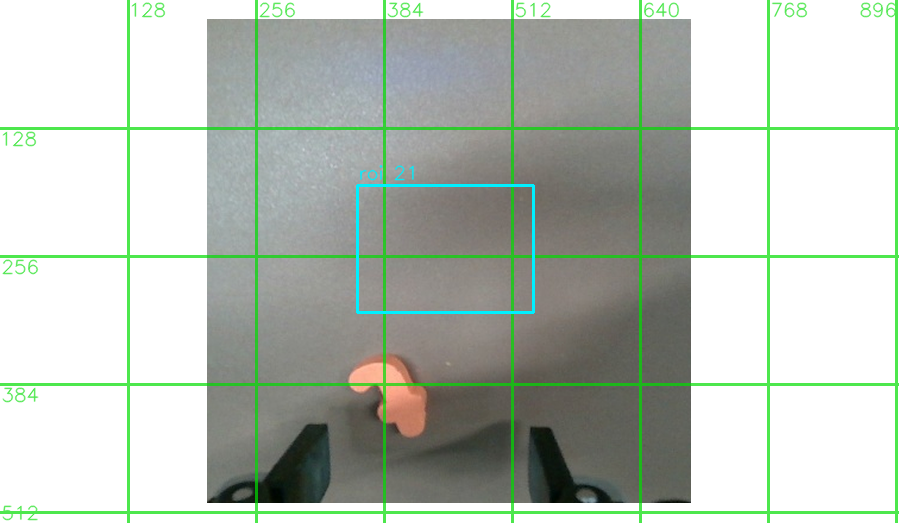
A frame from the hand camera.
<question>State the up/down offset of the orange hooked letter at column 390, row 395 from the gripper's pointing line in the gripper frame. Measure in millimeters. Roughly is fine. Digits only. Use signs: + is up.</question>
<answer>+21</answer>
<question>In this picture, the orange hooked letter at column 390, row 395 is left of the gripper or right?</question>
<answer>left</answer>
